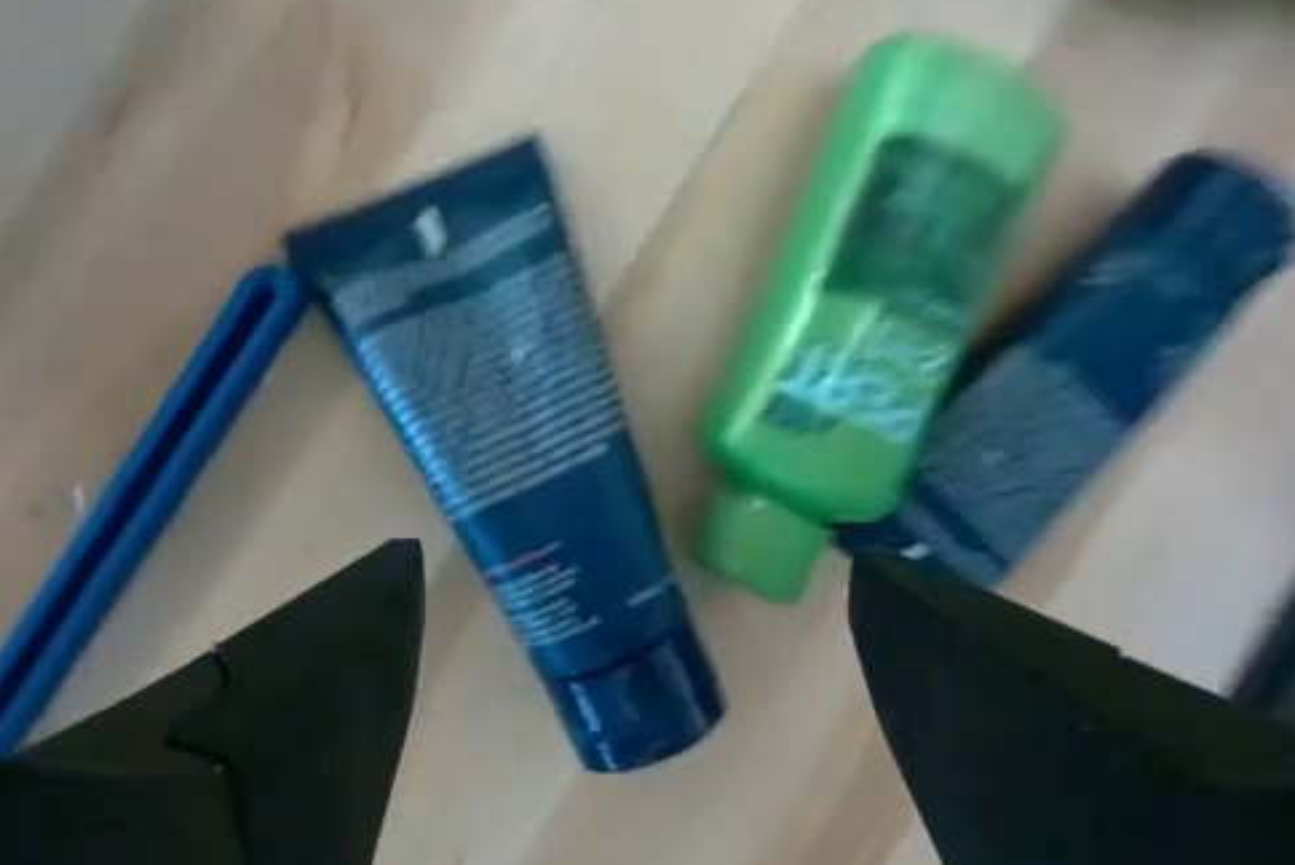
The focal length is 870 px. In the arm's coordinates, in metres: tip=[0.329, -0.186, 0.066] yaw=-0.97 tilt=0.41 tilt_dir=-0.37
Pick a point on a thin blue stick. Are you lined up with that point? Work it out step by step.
Thin blue stick: pixel (137, 518)
Where the gripper would land: (563, 529)
Offset right in the picture ~ -0.063 m
Offset up in the picture ~ 0.002 m
Picture right, in the arm's axes = (cos(yaw), sin(yaw)) = (cos(-0.97), sin(-0.97)) = (0.565, -0.825)
Picture up, in the arm's axes = (-sin(yaw), cos(yaw)) = (0.825, 0.565)
Move = offset right * picture right + offset up * picture up = -0.063 * (0.565, -0.825) + 0.002 * (0.825, 0.565) = (-0.034, 0.053) m
Target = tip + move = (0.329, -0.186) + (-0.034, 0.053) = (0.295, -0.133) m
Distance to move = sqrt((-0.034)**2 + 0.053**2) = 0.063 m
Lined up (within 0.02 m)? 0.063 >= 0.02, so no
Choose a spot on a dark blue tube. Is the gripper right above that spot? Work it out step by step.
Dark blue tube: pixel (512, 448)
Where the gripper would land: (563, 529)
Offset right in the picture ~ -0.007 m
Offset up in the picture ~ 0.012 m
Picture right, in the arm's axes = (cos(yaw), sin(yaw)) = (cos(-0.97), sin(-0.97)) = (0.565, -0.825)
Picture up, in the arm's axes = (-sin(yaw), cos(yaw)) = (0.825, 0.565)
Move = offset right * picture right + offset up * picture up = -0.007 * (0.565, -0.825) + 0.012 * (0.825, 0.565) = (0.006, 0.013) m
Target = tip + move = (0.329, -0.186) + (0.006, 0.013) = (0.335, -0.173) m
Distance to move = sqrt(0.006**2 + 0.013**2) = 0.014 m
Lined up (within 0.02 m)? 0.014 < 0.02, so yes
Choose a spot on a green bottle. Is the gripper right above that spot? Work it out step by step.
Green bottle: pixel (873, 341)
Where the gripper would land: (563, 529)
Offset right in the picture ~ 0.052 m
Offset up in the picture ~ 0.028 m
Picture right, in the arm's axes = (cos(yaw), sin(yaw)) = (cos(-0.97), sin(-0.97)) = (0.565, -0.825)
Picture up, in the arm's axes = (-sin(yaw), cos(yaw)) = (0.825, 0.565)
Move = offset right * picture right + offset up * picture up = 0.052 * (0.565, -0.825) + 0.028 * (0.825, 0.565) = (0.052, -0.027) m
Target = tip + move = (0.329, -0.186) + (0.052, -0.027) = (0.381, -0.213) m
Distance to move = sqrt(0.052**2 + (-0.027)**2) = 0.059 m
Lined up (within 0.02 m)? 0.059 >= 0.02, so no
